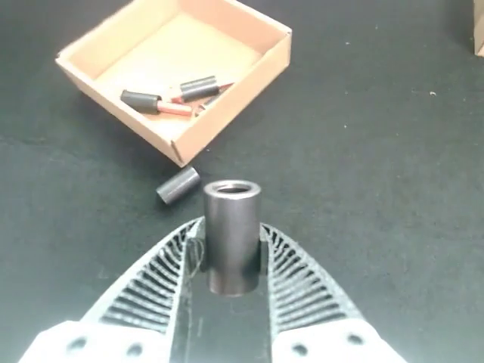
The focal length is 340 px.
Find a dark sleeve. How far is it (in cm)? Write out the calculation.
Pixel: (231, 215)
Opposite edges: (231, 180), (231, 296)
Apparent size = 296 − 180 = 116 px
Real size ≈ 4.0 cm
Depth = focal length × real size ÷ apparent size = 340 × 4.0 ÷ 116 = 11.7 cm
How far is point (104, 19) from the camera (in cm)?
41.4
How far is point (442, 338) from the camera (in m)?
0.224
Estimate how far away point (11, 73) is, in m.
0.395
